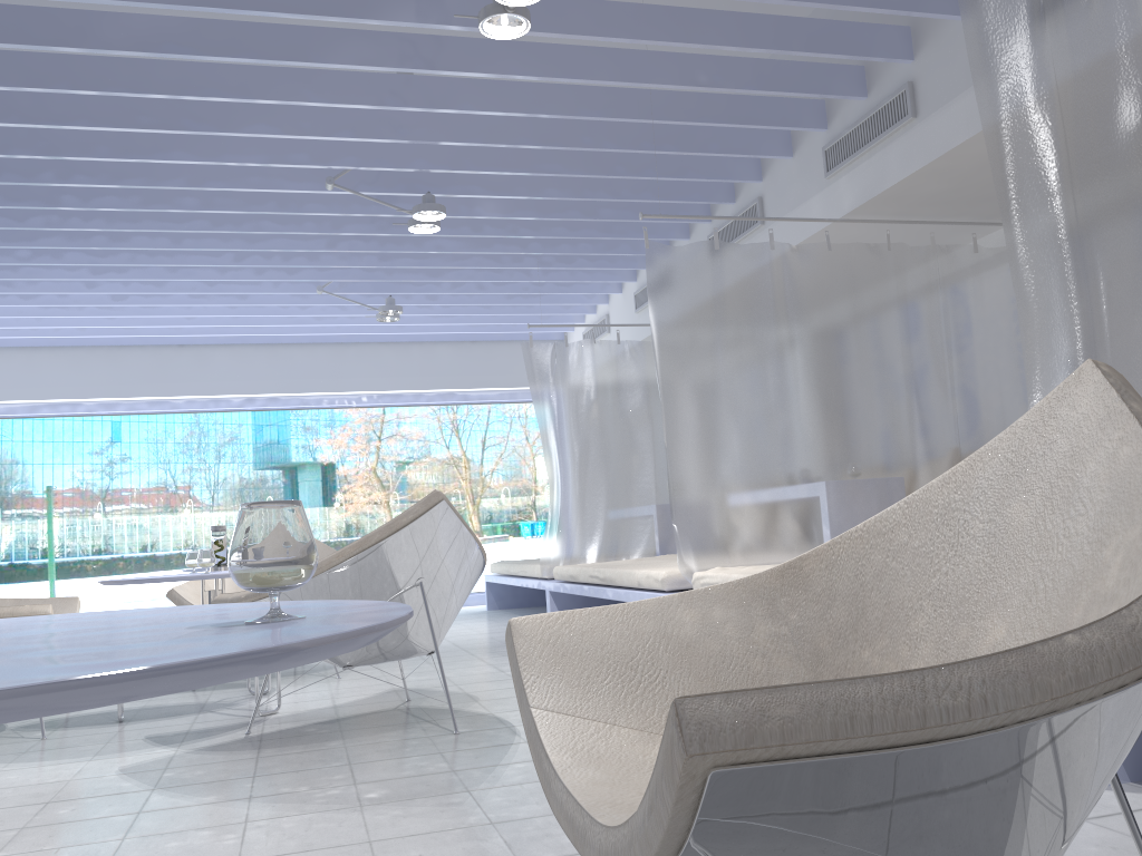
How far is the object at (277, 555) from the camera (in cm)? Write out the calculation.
Opposite edges: (272, 501), (272, 622)
Physical span ≈ 9.5 cm
Span in pixels = 622 − 501 = 121 px
Focal length ≈ 990 px
Distance from the camera = focal length × physical span ÷ span in pixels = 990 × 9.5 ÷ 121 = 77.7 cm
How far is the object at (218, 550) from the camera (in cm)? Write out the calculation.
Opposite edges: (219, 525), (219, 570)
Physical span ≈ 18.1 cm
Span in pixels = 570 − 525 = 45 px
Distance from the camera = focal length × physical span ÷ span in pixels = 990 × 18.1 ÷ 45 = 398.2 cm
